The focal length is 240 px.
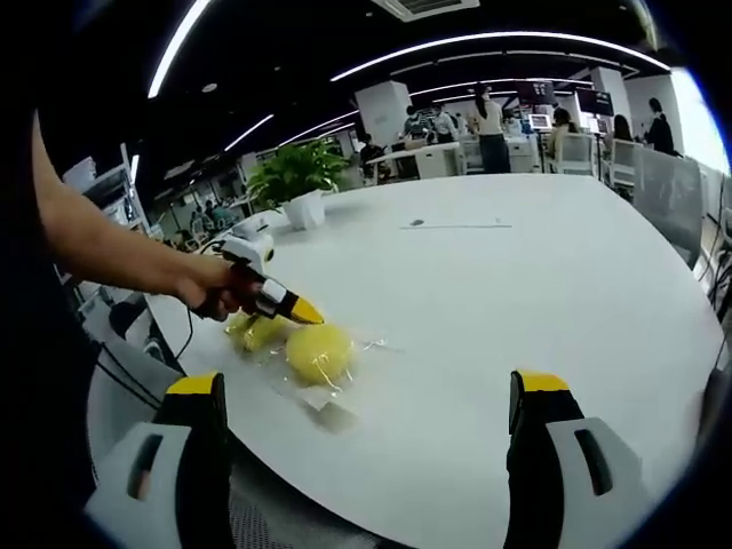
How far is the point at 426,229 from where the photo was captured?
57.4cm

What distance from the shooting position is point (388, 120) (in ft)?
15.65

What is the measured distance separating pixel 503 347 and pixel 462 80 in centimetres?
667.6

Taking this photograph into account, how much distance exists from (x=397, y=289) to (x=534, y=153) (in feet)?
10.64

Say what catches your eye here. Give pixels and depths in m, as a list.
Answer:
- white table [515,275]: 0.327 m
- potted plant [301,172]: 0.770 m
- round yellow silicone block [318,352]: 0.254 m

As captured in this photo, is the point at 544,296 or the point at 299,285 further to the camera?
the point at 299,285

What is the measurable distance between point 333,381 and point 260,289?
0.508ft

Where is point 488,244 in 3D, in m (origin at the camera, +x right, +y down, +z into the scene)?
(0.238, -0.052, 0.431)

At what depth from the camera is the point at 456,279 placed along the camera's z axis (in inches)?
14.41

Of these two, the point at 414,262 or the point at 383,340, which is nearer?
the point at 383,340

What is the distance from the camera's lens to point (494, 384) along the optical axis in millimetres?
196

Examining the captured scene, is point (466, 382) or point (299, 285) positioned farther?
point (299, 285)

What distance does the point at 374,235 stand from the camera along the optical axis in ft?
2.07

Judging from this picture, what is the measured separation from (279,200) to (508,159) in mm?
2650

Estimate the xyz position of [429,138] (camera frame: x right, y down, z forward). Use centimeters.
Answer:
(112.7, -240.6, 384.2)

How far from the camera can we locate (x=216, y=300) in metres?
0.30

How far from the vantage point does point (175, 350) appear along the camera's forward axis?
39.8 centimetres

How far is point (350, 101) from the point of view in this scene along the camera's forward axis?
16.283 ft
